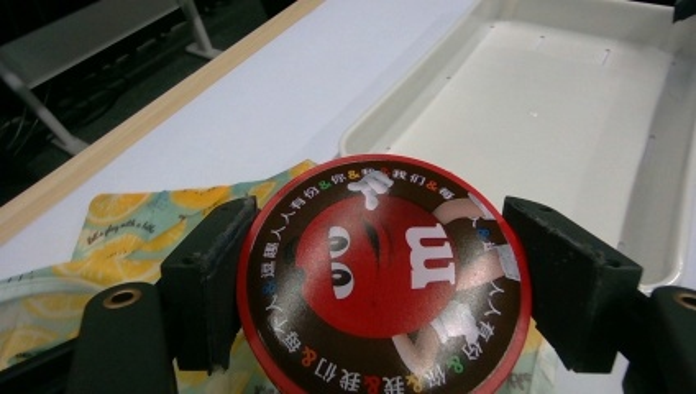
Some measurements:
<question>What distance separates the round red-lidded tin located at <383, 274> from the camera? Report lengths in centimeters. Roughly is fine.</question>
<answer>It's 8 cm away.</answer>
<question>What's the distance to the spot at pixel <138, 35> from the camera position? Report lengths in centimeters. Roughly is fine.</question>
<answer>It's roughly 181 cm from the lens.</answer>
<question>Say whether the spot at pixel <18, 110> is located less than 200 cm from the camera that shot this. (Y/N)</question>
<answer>Y.</answer>
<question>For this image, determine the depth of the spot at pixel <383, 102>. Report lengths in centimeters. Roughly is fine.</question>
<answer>Approximately 29 cm.</answer>
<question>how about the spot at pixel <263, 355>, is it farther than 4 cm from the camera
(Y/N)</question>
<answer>Y.</answer>
